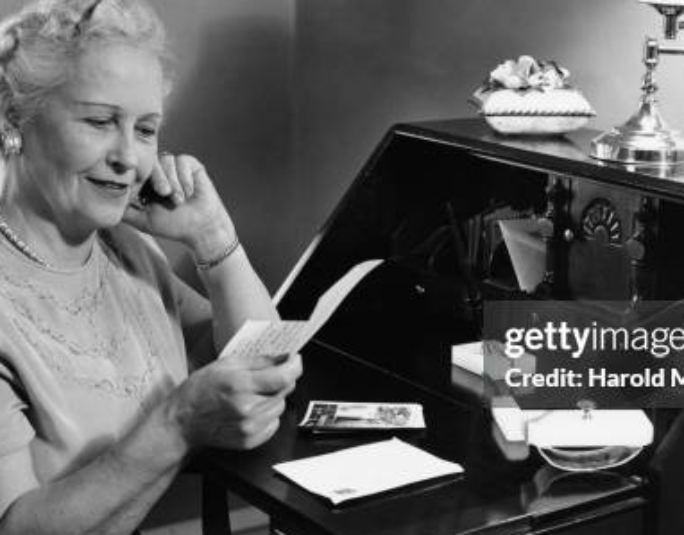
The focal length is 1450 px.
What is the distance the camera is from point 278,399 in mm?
2126

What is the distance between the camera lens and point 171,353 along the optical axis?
2.29 m

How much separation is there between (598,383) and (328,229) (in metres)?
0.71

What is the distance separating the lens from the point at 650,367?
2326 millimetres

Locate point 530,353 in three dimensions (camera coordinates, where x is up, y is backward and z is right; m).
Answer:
(-0.15, -2.46, 0.32)

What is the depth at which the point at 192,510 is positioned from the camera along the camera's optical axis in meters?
3.91

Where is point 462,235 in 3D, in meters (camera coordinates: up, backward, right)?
(0.06, -2.81, 0.23)

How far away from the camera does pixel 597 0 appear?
9.31 ft

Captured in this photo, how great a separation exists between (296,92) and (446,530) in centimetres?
218

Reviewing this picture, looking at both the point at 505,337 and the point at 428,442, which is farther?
the point at 505,337

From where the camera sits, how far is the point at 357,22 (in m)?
3.57

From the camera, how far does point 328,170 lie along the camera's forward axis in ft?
12.5

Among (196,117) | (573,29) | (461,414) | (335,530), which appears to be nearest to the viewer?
(335,530)

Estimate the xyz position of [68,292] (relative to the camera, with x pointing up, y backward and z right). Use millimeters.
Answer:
(-36, -2129, -397)

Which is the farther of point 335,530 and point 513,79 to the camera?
point 513,79

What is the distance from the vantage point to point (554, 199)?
264cm

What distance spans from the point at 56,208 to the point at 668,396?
0.96m

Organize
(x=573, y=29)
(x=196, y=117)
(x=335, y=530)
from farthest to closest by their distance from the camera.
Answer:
(x=196, y=117)
(x=573, y=29)
(x=335, y=530)

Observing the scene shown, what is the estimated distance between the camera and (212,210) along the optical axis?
2427mm

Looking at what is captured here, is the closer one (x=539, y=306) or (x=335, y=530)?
(x=335, y=530)

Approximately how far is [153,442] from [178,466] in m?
0.07

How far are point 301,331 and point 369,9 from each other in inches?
63.9

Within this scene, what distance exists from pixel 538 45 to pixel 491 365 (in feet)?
2.83
